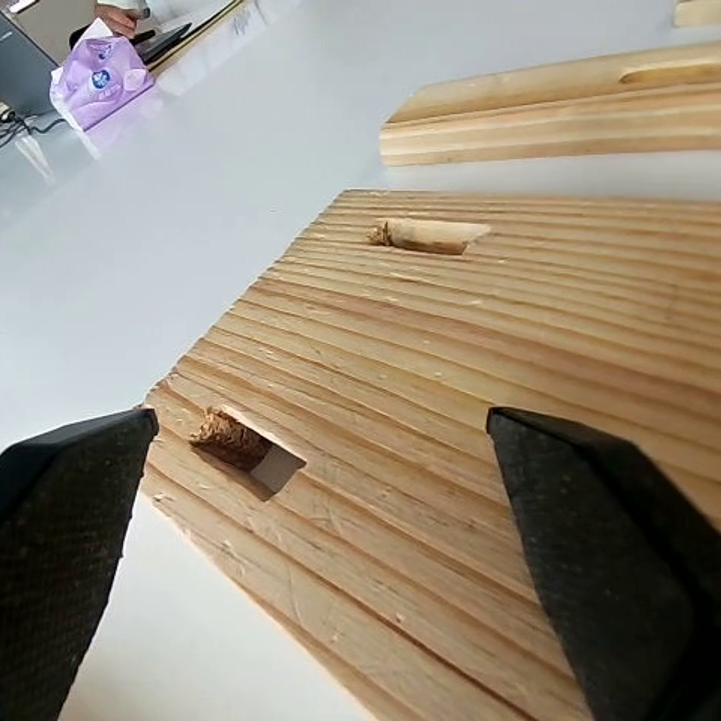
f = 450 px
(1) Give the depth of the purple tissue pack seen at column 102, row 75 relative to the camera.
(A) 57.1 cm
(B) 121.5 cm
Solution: A
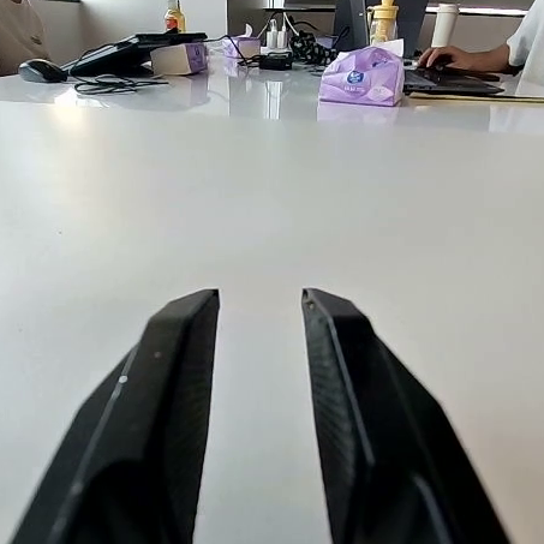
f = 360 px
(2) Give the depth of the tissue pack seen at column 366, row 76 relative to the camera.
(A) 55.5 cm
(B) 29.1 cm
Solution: A
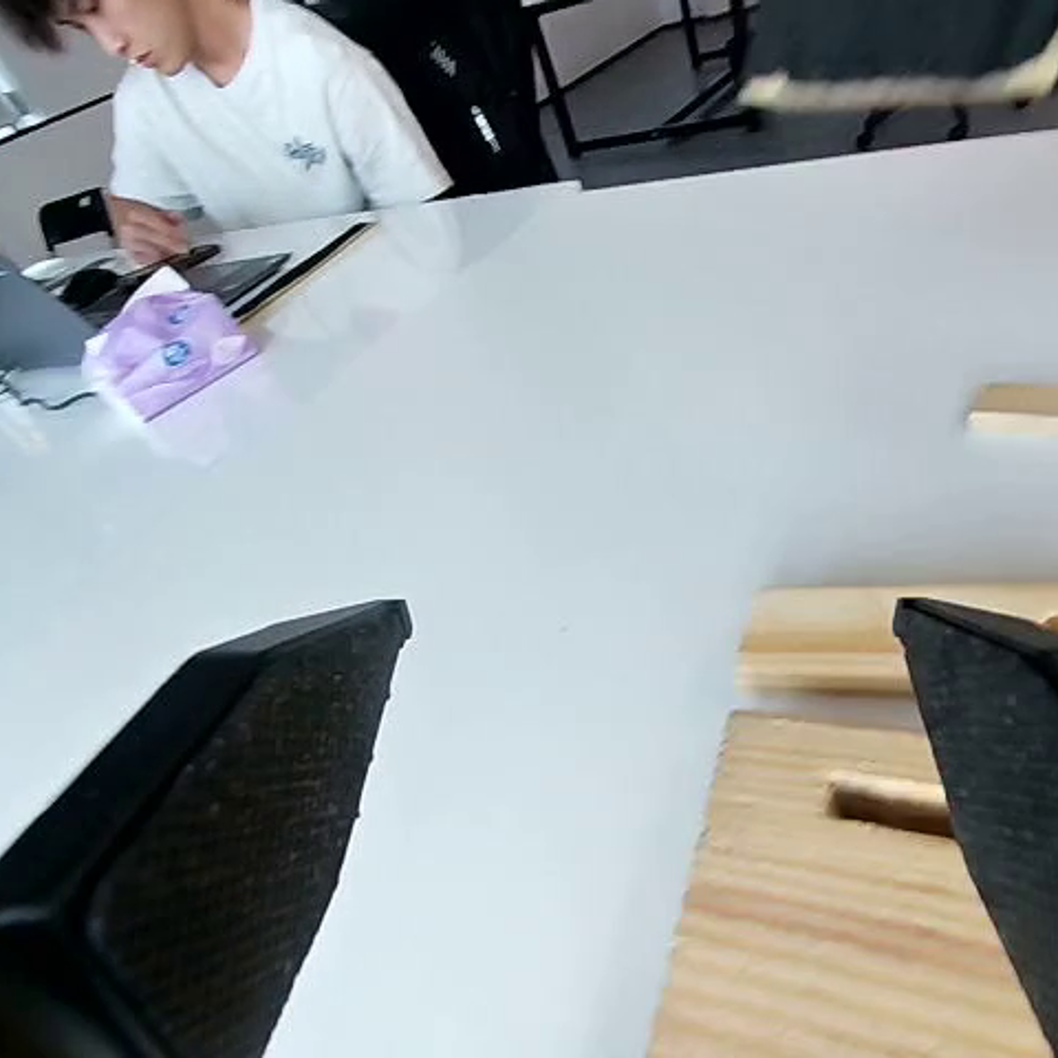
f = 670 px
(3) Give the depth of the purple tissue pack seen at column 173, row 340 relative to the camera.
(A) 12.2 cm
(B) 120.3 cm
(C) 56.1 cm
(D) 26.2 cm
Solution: C
